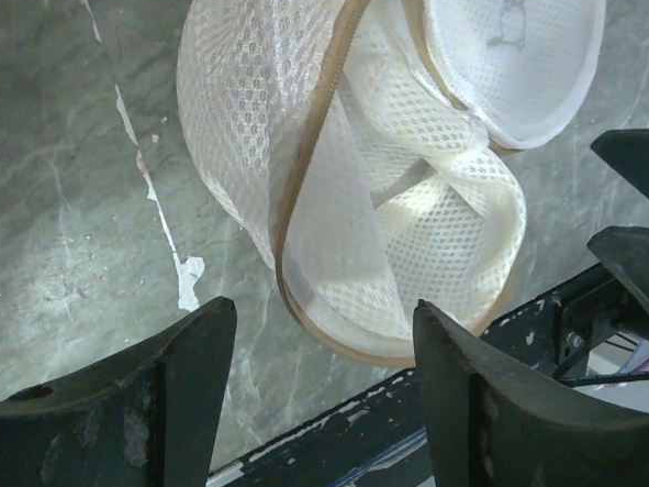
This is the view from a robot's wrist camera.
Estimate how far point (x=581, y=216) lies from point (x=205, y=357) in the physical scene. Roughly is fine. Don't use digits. Thirty-five centimetres
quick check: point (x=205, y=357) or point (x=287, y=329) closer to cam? Point (x=205, y=357)
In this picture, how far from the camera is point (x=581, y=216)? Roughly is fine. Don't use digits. Thirty-seven centimetres
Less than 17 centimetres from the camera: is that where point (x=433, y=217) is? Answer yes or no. No
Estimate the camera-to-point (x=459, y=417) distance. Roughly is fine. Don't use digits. Nine centimetres
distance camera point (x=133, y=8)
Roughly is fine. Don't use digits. Nineteen centimetres
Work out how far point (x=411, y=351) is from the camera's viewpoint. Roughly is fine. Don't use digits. Twenty centimetres
